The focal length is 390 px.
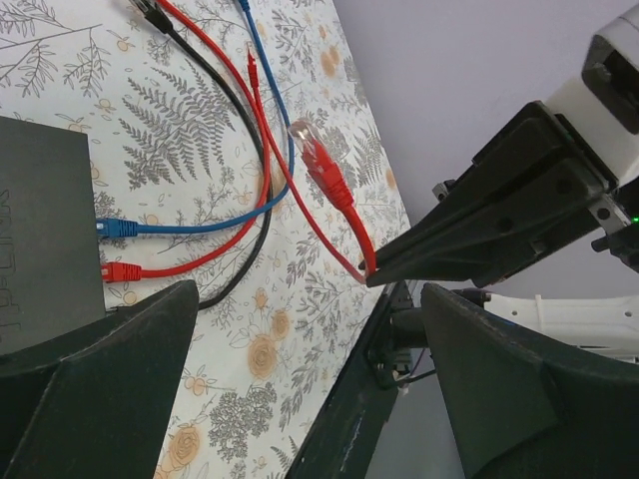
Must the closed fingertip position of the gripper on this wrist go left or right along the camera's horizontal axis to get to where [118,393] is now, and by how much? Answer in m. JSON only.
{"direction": "left", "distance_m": 0.043}

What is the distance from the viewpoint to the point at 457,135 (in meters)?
0.705

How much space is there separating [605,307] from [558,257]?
278 millimetres

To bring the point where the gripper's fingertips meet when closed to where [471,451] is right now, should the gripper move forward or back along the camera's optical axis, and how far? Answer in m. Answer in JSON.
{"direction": "back", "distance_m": 0.048}

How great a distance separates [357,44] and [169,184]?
1.739 feet

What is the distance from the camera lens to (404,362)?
2.027ft

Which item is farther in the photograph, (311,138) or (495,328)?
(311,138)

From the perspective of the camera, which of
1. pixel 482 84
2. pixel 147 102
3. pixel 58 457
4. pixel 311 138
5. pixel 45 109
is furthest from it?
pixel 482 84

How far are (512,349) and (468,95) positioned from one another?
0.686 m

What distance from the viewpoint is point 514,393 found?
80 millimetres

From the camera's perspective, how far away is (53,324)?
0.209 metres

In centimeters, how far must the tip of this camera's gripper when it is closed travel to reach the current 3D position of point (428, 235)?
10.2

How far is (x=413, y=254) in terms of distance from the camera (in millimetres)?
221

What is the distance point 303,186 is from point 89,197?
0.911 feet

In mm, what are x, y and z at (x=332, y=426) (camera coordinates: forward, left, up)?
(452, -25, -213)

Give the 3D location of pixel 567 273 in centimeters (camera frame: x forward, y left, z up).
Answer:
(72.0, -47.5, -5.7)

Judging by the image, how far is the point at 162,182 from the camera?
0.312 m

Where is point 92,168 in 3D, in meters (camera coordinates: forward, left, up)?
(0.266, 0.150, 0.051)

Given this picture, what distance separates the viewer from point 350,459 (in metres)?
0.469

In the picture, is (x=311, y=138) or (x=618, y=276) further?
(x=618, y=276)

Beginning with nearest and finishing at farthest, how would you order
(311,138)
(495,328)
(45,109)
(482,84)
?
(495,328) → (311,138) → (45,109) → (482,84)

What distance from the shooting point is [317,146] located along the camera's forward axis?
0.520 ft

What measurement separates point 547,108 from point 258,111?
0.939ft

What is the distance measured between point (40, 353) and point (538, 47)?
73.5 centimetres

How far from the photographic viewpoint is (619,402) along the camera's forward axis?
0.053 metres

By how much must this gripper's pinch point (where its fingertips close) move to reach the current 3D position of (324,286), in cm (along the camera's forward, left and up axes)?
(33.6, -1.8, -3.6)

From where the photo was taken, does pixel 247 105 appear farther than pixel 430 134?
No
